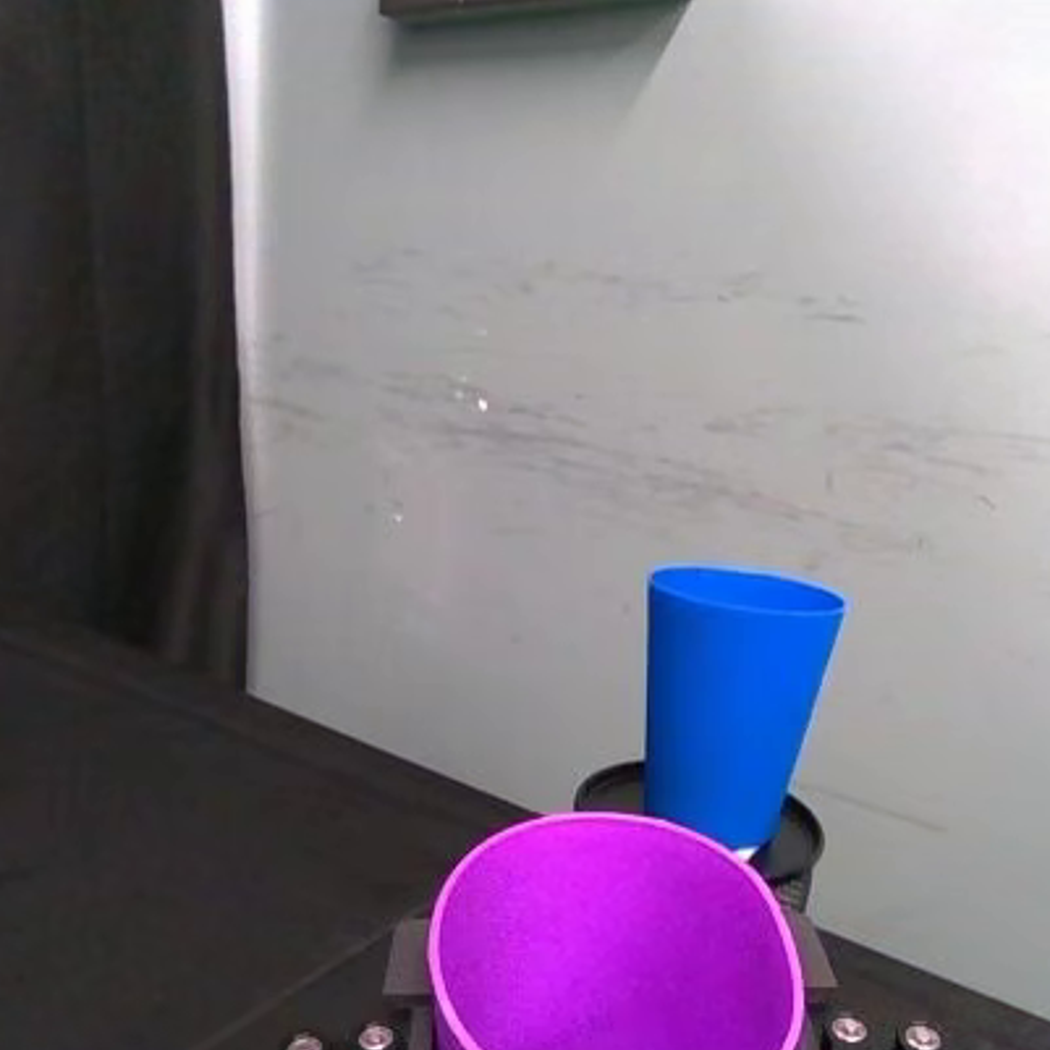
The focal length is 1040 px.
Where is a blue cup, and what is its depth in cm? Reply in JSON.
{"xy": [742, 642], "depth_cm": 30.8}
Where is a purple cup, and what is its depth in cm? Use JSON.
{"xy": [614, 962], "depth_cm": 16.9}
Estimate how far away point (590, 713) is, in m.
0.873
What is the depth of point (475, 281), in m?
0.867
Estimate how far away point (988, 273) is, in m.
0.633
